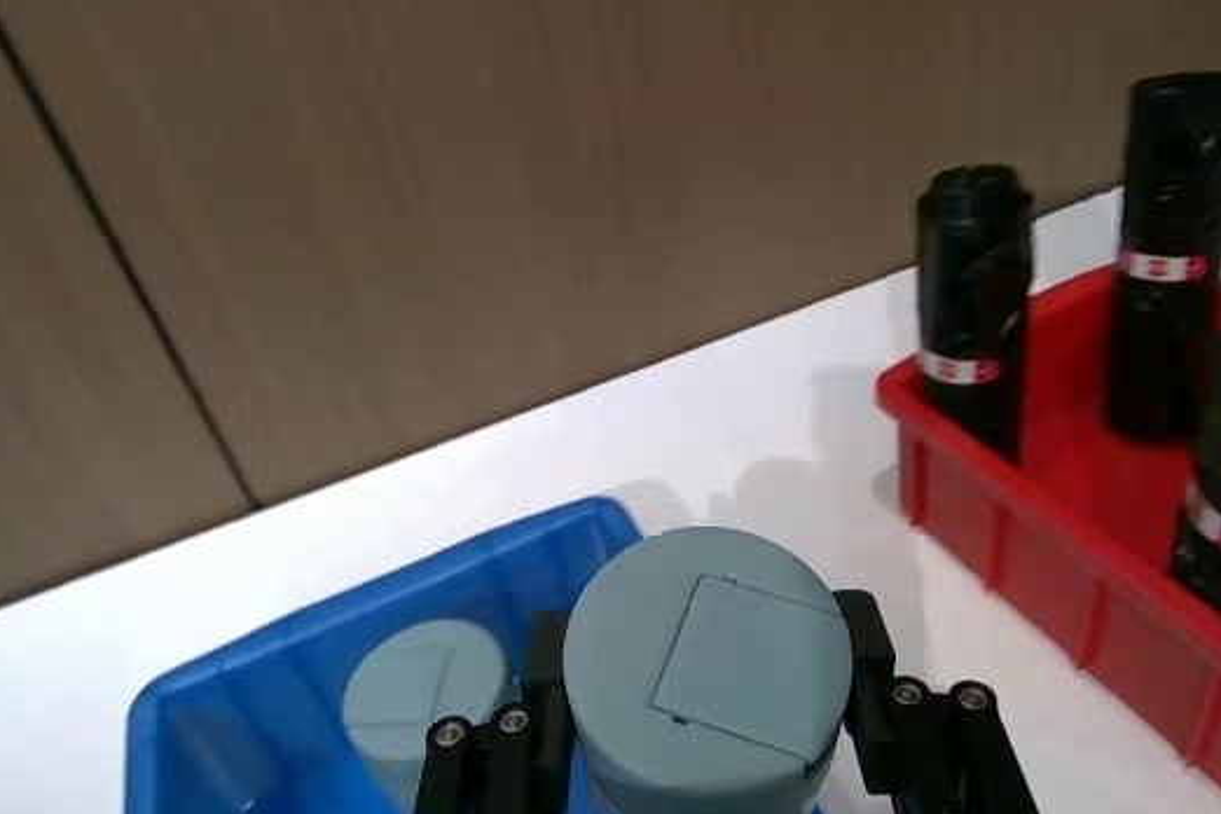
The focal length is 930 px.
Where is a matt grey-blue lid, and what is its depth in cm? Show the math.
Location: (705, 651)
Edge pixels: (567, 683), (850, 670)
Apparent span = √((850 − 567)² + (683 − 670)²) = 283 px
Physical span ≈ 5.0 cm
Distance from the camera = focal length × physical span / apparent span = 930 × 5.0 / 283 = 16.4 cm
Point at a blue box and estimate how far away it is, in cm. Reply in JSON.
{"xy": [253, 803], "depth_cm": 33.2}
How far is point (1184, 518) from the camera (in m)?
0.29
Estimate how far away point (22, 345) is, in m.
0.40
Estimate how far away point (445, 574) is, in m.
0.33
